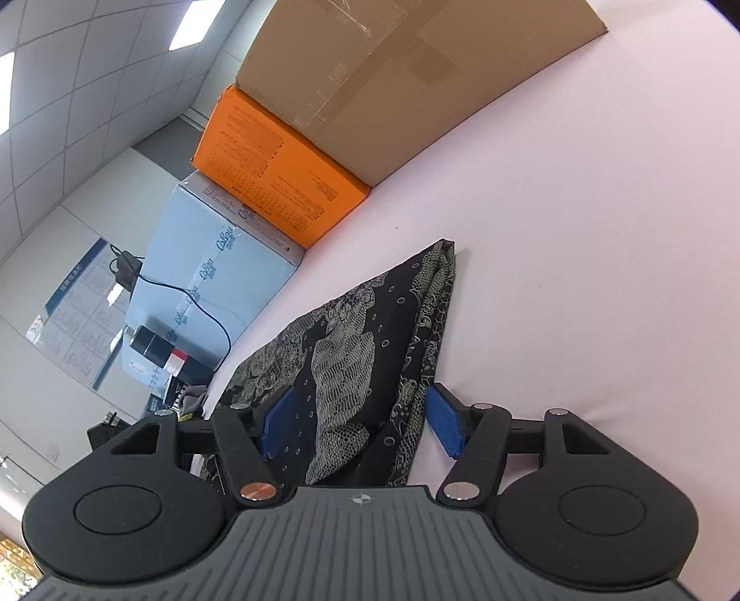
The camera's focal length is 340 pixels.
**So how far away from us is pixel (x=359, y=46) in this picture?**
about 32.8cm

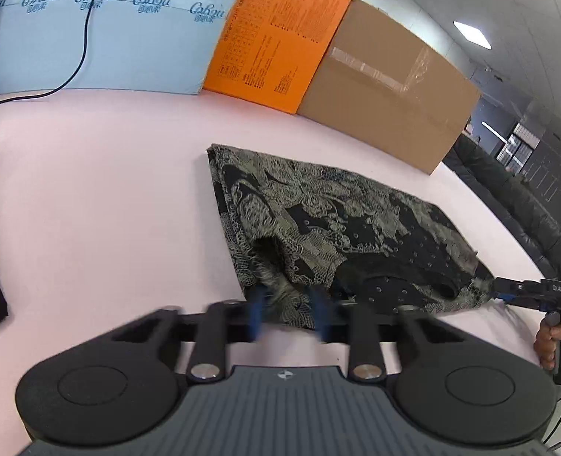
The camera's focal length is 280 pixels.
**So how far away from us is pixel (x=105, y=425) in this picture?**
about 3.7cm

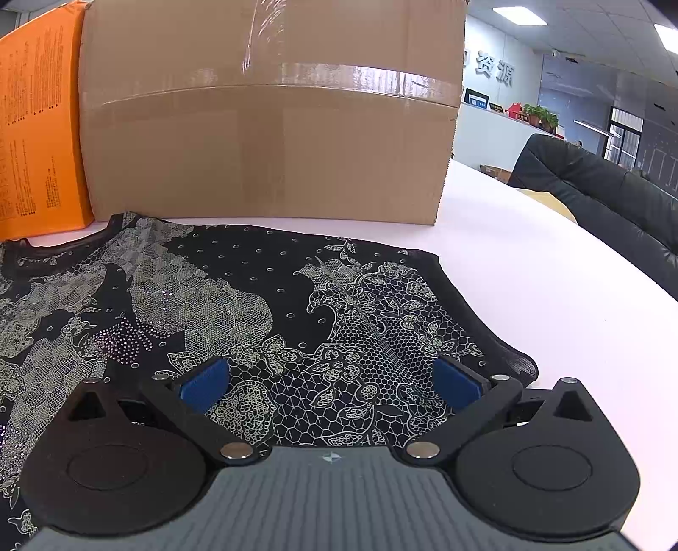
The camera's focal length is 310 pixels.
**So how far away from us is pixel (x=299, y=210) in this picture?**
about 33.3cm

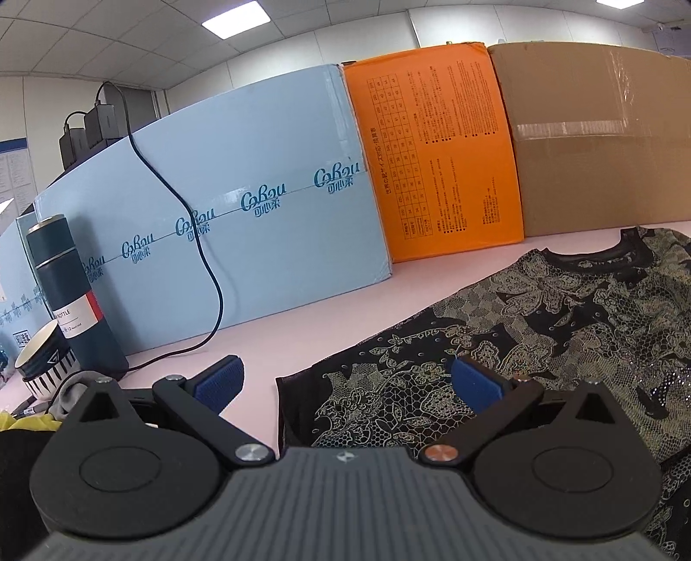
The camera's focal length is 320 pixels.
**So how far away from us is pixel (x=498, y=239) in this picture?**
about 41.4cm

